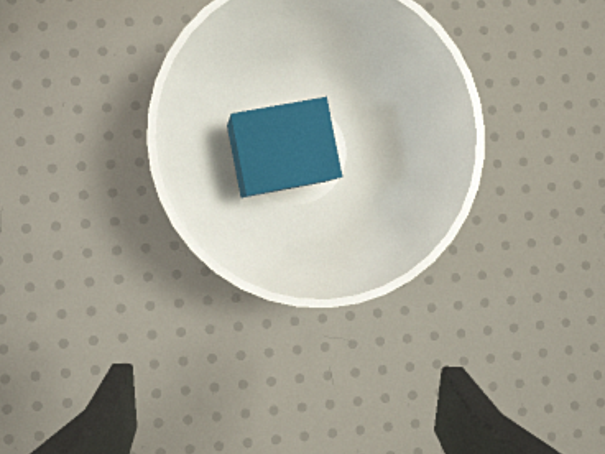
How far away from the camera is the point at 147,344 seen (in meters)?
0.225

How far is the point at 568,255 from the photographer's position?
266mm

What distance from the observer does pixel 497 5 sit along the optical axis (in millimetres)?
257

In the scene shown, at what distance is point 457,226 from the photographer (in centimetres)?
19.7

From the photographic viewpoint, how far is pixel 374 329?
24.7 cm

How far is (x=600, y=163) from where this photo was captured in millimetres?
269

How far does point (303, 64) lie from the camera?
0.745 feet

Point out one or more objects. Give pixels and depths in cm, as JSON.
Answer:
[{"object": "bowl", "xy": [378, 124], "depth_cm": 23.4}, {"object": "block", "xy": [283, 147], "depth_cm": 20.3}]

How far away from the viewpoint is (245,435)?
0.235 m

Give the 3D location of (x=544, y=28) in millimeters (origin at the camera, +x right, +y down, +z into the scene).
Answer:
(116, -97, 262)

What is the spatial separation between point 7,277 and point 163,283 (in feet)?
0.226

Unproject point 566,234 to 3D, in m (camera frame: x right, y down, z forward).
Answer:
(0.124, 0.003, 0.266)
